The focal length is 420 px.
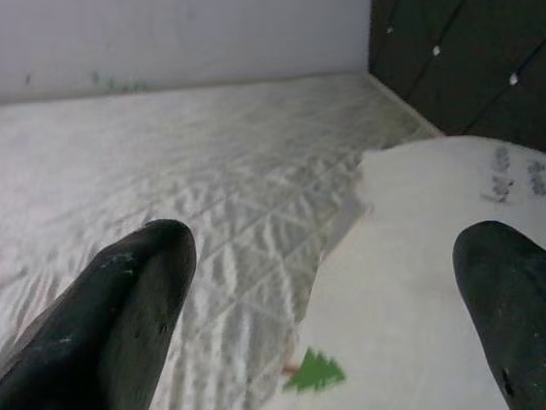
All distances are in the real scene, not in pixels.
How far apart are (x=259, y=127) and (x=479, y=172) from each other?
63.1cm

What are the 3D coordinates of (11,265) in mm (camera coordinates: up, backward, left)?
(-90, -644, 383)

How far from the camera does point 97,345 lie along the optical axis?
0.198 ft

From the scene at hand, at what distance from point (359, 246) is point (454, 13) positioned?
0.63m

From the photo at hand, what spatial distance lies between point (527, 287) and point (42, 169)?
0.98m

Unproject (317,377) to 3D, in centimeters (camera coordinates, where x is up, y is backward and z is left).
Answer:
(-12.7, -30.5, -3.3)

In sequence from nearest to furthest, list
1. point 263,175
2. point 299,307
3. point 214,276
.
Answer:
1. point 299,307
2. point 214,276
3. point 263,175

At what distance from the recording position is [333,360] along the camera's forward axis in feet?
1.02

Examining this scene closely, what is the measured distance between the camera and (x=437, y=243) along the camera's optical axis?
37.4 centimetres

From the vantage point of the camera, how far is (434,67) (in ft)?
3.03

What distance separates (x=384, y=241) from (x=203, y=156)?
577 millimetres

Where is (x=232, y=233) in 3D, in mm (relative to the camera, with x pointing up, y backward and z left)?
(-46, -670, 62)

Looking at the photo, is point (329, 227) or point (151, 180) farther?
point (151, 180)

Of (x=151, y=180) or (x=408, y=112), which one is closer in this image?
(x=151, y=180)

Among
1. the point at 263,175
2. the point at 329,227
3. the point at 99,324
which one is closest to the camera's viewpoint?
the point at 99,324

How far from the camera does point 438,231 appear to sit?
38.7cm

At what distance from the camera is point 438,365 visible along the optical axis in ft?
0.92

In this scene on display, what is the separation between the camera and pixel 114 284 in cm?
6.9

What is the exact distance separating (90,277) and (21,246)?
0.71 meters

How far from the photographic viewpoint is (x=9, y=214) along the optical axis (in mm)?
764

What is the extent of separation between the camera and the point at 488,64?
73.5 cm

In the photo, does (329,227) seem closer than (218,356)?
No

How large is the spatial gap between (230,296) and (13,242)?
1.260 ft
